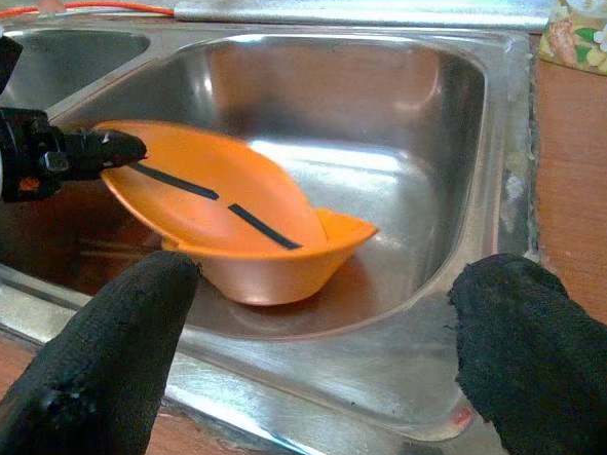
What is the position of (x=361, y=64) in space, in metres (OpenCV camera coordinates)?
(0.060, -0.172, 0.436)

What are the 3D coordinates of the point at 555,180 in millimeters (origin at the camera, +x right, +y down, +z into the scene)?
(142, -27, 236)

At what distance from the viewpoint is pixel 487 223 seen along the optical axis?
203 mm

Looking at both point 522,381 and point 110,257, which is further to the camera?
point 110,257

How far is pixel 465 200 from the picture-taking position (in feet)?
0.759

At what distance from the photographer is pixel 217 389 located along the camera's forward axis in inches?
5.74

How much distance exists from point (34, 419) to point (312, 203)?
415mm

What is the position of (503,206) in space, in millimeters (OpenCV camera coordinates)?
(101, -10, 211)

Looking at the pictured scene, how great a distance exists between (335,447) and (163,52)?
0.455 meters

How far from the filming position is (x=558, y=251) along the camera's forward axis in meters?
0.196

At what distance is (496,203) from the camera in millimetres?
213

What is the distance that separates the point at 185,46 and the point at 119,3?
20.2 cm

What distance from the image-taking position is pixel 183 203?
343mm

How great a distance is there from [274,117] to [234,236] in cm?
21.6

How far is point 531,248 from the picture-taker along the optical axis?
0.190 m

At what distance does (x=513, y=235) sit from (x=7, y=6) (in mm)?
844

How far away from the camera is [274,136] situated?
520mm

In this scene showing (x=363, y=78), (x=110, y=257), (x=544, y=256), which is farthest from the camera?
(x=363, y=78)

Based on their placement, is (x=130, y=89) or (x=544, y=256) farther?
(x=130, y=89)

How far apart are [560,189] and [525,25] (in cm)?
25.5

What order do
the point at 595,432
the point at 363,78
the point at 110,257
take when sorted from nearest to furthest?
the point at 595,432 → the point at 110,257 → the point at 363,78

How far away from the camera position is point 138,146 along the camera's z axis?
1.021 ft

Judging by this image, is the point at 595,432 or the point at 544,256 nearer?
the point at 595,432
